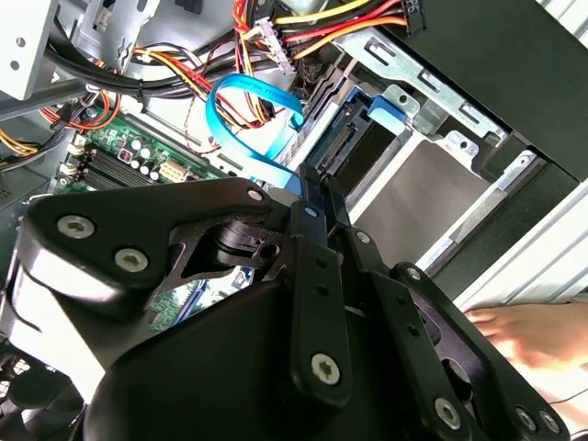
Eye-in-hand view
<question>The disk @ (354, 148) is how far from the camera? Give it in cm. No need to be exact.</question>
<answer>17 cm or so.</answer>
<question>Verify: the spot at pixel (412, 367) has smaller depth from the camera than the spot at pixel (197, 114). (Y/N)</question>
<answer>Y</answer>
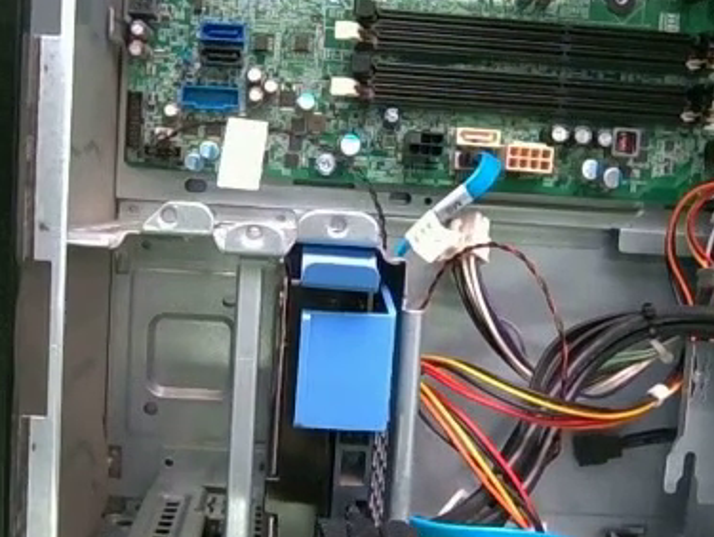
<question>The disk @ (343, 357) is how far from the camera? Give it in cm. No need to be exact.</question>
<answer>16 cm or so.</answer>
<question>Verify: the spot at pixel (25, 301) has smaller depth from the camera than the spot at pixel (697, 317). (Y/N)</question>
<answer>Y</answer>
